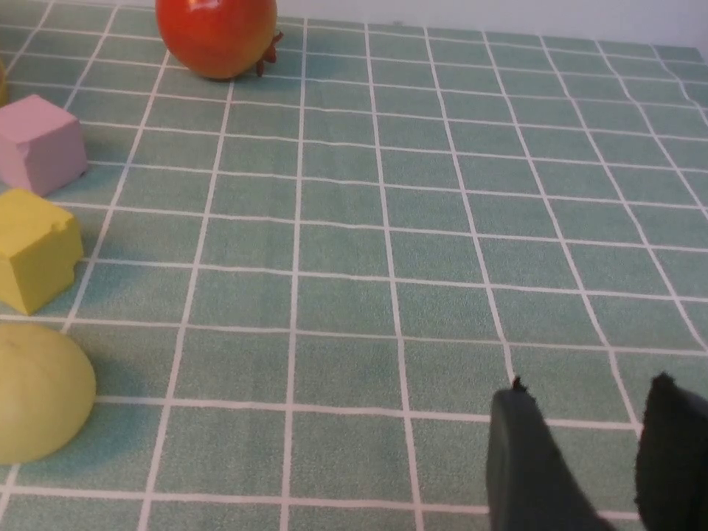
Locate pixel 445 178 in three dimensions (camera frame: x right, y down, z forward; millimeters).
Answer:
(54, -52, 405)

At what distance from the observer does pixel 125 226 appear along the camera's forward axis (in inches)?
13.19

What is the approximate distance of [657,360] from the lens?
12.52 inches

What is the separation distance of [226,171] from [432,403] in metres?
0.18

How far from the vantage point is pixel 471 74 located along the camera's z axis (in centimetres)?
50.8

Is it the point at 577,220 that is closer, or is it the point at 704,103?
the point at 577,220

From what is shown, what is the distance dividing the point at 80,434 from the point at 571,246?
10.40 inches

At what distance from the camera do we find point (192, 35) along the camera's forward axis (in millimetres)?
408

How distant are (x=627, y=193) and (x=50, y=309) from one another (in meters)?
0.33

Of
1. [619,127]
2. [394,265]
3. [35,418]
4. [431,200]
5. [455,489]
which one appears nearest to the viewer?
[35,418]

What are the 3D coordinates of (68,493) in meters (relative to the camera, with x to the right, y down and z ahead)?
(-0.100, 0.080, 0.230)

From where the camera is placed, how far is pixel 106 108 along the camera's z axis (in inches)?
16.19

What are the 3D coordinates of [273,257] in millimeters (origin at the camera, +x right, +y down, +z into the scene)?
(-41, -4, 334)

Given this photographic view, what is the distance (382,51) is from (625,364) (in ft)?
1.01

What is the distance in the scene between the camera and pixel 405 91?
0.48 meters

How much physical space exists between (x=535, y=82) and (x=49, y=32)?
0.36 metres

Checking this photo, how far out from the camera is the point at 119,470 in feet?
0.78

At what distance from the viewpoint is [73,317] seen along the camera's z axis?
0.29 metres

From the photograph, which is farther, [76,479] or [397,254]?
[397,254]

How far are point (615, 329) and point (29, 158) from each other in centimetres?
29.7

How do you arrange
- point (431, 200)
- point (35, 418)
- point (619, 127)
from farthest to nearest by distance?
1. point (619, 127)
2. point (431, 200)
3. point (35, 418)

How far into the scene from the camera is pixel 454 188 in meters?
0.40

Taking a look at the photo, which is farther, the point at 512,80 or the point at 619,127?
the point at 512,80
